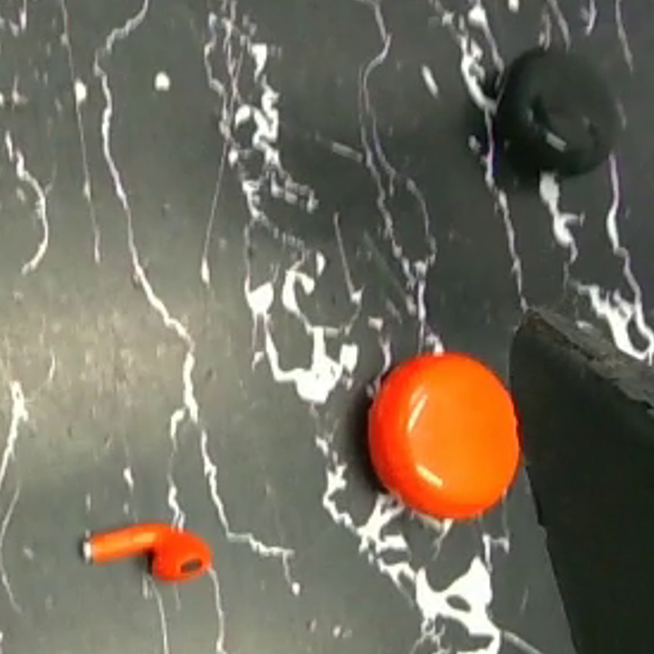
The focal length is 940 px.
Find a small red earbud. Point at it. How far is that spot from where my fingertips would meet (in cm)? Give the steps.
Where the fingertips would meet: at (228, 325), depth ≈ 14.9 cm
Small red earbud: at (179, 557), depth ≈ 23.9 cm
Ahead = object depth - fingertip depth = 23.9 - 14.9 = 9.0 cm
Right of the fingertips ≈ -1.4 cm
Down from the fingertips ≈ 7.2 cm
Straight-line distance = √(ahead² + right² + down²) = √(9.0² + (-1.4)² + 7.2²) = 11.6 cm
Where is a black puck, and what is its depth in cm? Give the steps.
Location: (555, 110)
Opposite edges: (553, 172), (562, 53)
Span in the image = √((562 - 553)² + (172 - 53)²) = 119 px
Physical span ≈ 4.4 cm
Depth = focal length × physical span / span in the image = 940 × 4.4 / 119 = 34.8 cm
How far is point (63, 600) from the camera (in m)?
0.239
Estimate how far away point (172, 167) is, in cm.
28.5
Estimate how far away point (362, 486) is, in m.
0.282
